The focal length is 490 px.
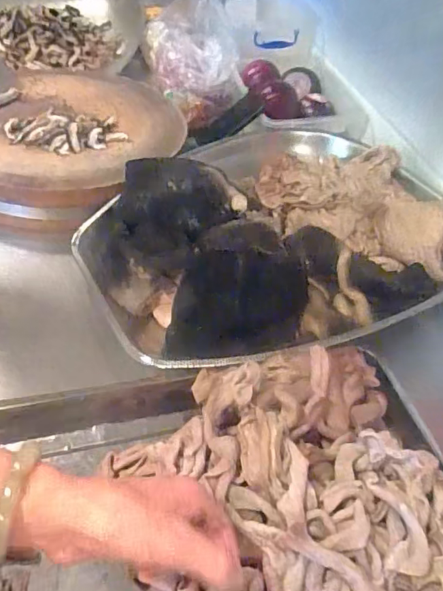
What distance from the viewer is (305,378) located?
514mm

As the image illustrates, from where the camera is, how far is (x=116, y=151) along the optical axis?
2.745 ft

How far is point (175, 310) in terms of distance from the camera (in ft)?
1.995

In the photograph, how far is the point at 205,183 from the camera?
69.4 centimetres

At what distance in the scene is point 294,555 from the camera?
375mm

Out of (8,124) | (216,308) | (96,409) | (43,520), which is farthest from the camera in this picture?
(8,124)

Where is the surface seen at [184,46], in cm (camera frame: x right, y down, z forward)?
(-8.6, -57.5, 111.0)

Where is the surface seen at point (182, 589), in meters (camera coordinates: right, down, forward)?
(-0.032, 0.230, 0.390)

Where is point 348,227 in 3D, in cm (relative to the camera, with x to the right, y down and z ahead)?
(18.3, -10.1, 71.3)

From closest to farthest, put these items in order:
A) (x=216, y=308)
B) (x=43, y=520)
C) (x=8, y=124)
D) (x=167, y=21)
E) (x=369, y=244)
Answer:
1. (x=43, y=520)
2. (x=216, y=308)
3. (x=369, y=244)
4. (x=8, y=124)
5. (x=167, y=21)

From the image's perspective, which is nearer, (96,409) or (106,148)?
(96,409)

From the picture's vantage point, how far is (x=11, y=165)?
2.489 ft

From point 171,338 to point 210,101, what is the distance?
681 millimetres

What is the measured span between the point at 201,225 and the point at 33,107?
0.478m

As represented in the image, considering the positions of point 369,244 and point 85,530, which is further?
point 369,244

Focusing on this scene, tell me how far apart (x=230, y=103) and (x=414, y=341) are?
2.077 feet

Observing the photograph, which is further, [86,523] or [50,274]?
[50,274]

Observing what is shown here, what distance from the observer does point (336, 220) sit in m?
0.719

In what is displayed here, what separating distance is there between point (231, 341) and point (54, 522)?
353mm

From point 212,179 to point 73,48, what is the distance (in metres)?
0.774

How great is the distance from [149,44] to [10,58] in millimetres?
344

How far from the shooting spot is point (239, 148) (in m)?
0.865

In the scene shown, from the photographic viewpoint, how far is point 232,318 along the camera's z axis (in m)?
0.604
